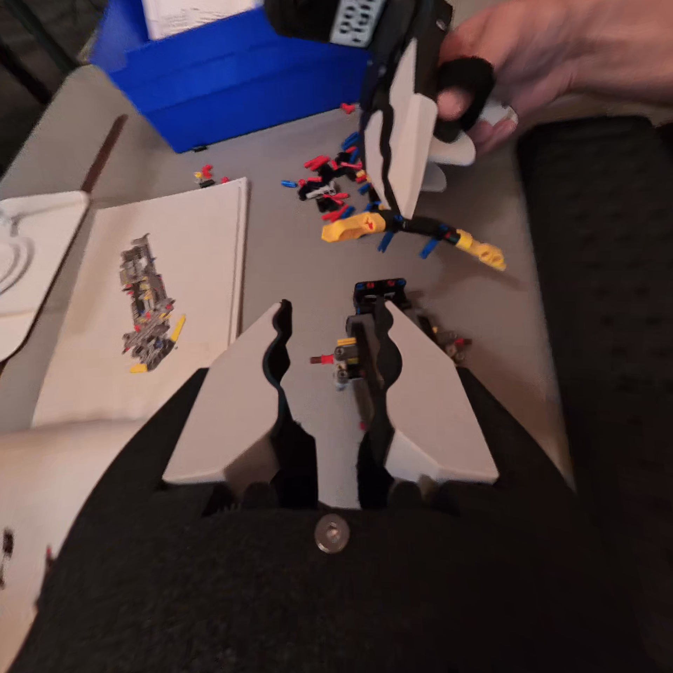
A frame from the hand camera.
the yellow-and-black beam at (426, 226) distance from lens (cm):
16.4
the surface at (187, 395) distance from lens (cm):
8.3
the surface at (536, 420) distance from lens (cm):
19.1
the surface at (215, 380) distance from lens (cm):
8.8
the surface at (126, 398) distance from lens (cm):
24.5
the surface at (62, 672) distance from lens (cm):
3.7
